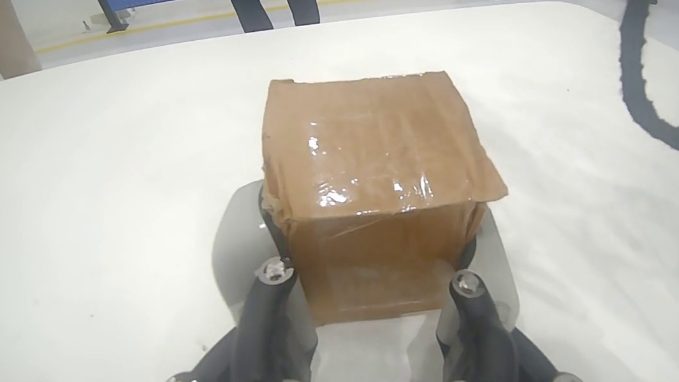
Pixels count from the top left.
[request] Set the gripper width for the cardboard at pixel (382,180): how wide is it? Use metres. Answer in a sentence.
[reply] A gripper closing on the cardboard at pixel (382,180) needs an opening of about 0.076 metres.
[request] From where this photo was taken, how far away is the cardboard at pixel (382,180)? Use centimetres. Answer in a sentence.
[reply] The cardboard at pixel (382,180) is at a depth of 9.6 centimetres.
